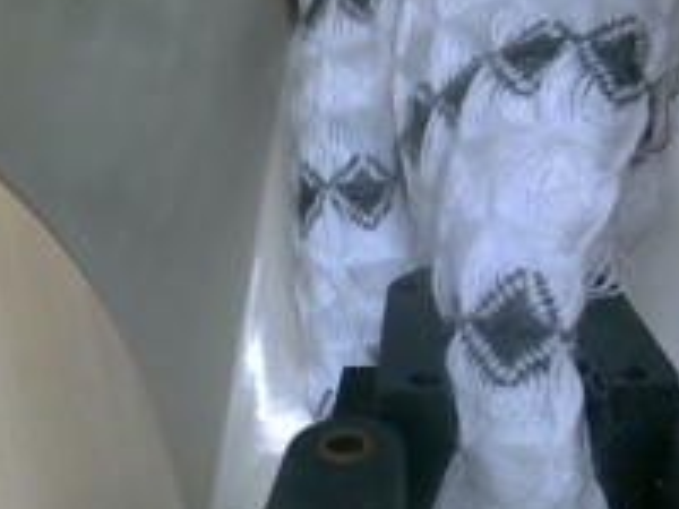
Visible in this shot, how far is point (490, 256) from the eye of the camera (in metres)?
0.077

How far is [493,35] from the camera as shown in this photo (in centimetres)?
8.4

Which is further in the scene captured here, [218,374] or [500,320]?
[218,374]

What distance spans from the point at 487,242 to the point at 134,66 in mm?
55

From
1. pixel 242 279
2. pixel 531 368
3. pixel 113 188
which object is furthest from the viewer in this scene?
pixel 242 279

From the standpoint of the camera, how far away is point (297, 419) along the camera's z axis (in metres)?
0.113

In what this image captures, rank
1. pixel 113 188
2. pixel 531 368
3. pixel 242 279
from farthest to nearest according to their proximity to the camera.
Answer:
pixel 242 279
pixel 113 188
pixel 531 368

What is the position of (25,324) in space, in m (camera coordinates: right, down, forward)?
(-0.058, 0.013, 0.145)

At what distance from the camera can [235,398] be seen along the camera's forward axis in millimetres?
123

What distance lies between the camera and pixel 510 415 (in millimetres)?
71

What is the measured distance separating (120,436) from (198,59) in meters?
0.064

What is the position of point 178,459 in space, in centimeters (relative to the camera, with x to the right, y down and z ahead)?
(-2.6, 3.3, 12.2)

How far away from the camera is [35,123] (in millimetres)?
83

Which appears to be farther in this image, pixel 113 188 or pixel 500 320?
pixel 113 188

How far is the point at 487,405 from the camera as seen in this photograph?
72mm

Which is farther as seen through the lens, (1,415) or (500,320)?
(1,415)

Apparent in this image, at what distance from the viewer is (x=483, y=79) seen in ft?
0.273

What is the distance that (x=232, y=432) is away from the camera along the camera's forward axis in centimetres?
12.6

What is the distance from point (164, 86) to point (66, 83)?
2.3 cm

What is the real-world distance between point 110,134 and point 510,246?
0.173ft

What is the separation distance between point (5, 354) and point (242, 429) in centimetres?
5.0

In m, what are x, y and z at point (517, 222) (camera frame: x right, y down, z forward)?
(0.019, -0.003, 0.077)
